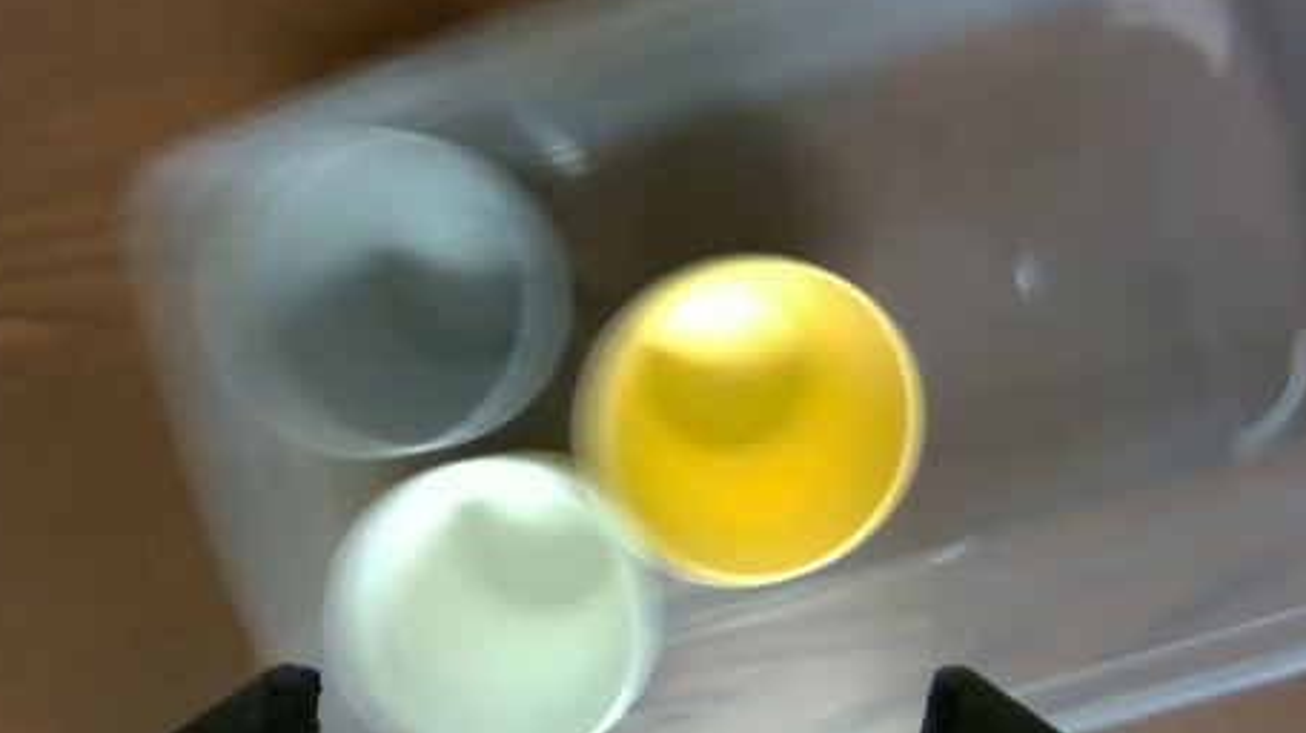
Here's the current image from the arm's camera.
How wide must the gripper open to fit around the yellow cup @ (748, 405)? about 0.076 metres
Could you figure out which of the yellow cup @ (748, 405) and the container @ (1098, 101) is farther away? the container
